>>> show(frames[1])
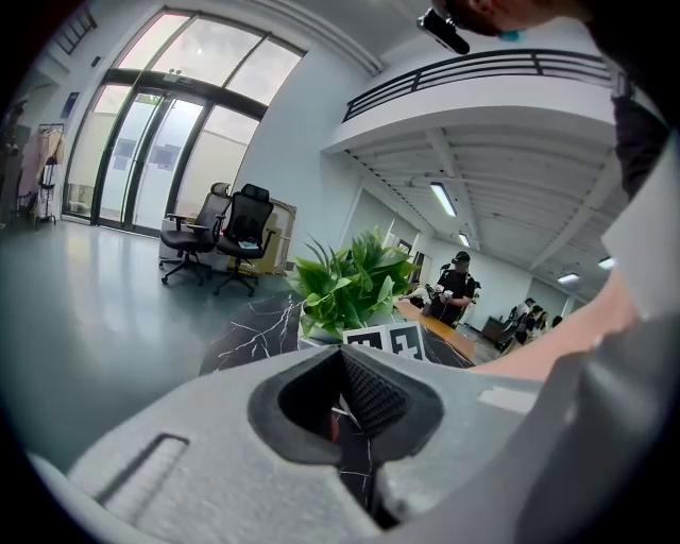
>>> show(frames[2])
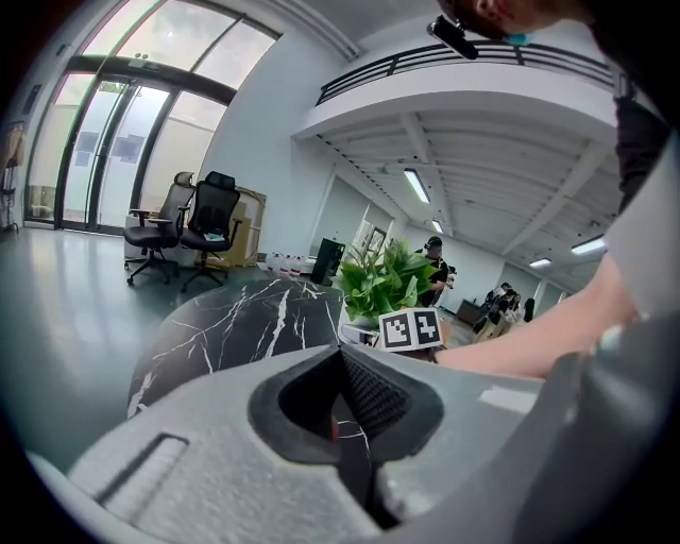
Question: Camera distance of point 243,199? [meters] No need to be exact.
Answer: 2.2 meters.

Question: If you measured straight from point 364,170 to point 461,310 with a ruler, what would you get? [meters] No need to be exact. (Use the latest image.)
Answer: 5.4 meters.

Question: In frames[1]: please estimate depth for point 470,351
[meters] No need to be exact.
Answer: 1.2 meters.

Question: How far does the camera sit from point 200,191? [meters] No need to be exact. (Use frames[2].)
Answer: 1.4 meters.

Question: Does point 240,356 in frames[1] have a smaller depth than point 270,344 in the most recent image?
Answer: Yes.

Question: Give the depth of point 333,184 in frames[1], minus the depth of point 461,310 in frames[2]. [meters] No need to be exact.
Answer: -1.7 meters.

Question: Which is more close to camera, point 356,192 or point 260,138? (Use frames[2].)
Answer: Point 260,138.

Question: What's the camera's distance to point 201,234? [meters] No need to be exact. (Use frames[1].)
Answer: 1.4 meters.

